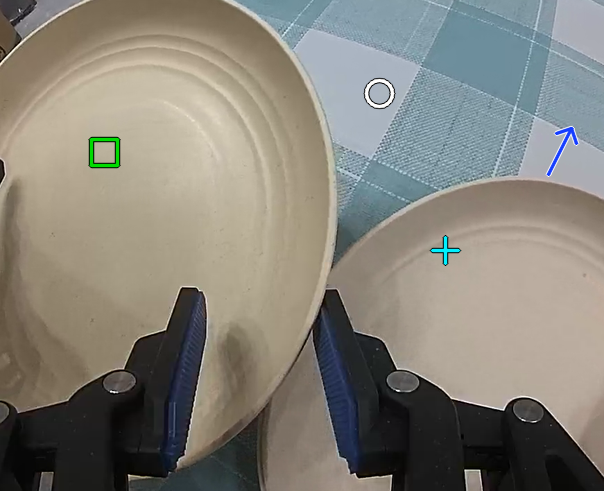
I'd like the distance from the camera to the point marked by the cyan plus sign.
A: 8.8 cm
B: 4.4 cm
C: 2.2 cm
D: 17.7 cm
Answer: D
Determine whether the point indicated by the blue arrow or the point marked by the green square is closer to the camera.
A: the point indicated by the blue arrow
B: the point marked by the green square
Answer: B
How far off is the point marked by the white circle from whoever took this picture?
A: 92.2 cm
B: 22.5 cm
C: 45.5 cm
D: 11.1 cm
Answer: B
